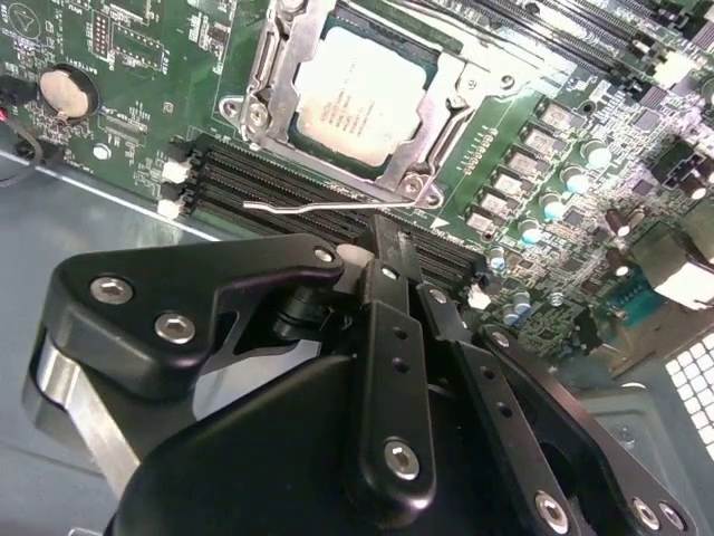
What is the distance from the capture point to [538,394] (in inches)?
4.03

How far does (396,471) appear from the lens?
60 millimetres

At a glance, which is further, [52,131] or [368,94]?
[52,131]

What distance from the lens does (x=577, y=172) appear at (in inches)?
6.92

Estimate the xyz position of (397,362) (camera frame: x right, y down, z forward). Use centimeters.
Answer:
(0.8, 1.8, 8.3)

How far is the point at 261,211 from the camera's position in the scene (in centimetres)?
21.3

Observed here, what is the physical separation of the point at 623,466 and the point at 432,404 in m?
0.040

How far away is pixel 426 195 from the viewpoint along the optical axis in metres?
0.197

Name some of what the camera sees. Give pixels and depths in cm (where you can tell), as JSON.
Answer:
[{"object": "thin wire lever", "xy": [318, 206]}, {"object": "cpu", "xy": [359, 99], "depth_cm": 16.7}, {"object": "motherboard", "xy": [135, 57], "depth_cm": 17.7}]

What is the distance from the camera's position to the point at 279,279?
97 millimetres

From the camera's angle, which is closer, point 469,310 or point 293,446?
point 293,446

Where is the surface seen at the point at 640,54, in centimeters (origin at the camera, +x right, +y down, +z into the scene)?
(9.5, -7.1, 14.6)

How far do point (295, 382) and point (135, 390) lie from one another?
25 millimetres

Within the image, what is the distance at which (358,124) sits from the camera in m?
0.173

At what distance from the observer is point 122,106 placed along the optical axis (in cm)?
19.1

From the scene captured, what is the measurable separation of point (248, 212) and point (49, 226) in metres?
0.085

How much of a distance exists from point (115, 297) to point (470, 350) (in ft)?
0.236

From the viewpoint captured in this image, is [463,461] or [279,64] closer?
[463,461]
